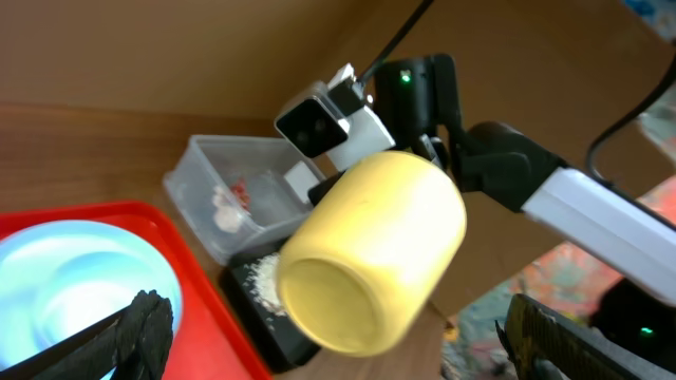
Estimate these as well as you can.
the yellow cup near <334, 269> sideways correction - left: 1 millimeter
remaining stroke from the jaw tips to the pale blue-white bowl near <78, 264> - 224 millimeters
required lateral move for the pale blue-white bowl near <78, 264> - left
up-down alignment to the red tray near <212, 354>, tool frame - down: 289 millimeters
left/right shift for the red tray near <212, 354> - left: 153 millimeters
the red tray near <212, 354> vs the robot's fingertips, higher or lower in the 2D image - lower
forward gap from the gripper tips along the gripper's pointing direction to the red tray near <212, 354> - 214 millimeters
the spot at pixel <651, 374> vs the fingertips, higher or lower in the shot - lower
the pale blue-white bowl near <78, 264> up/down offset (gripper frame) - down: 162 millimeters
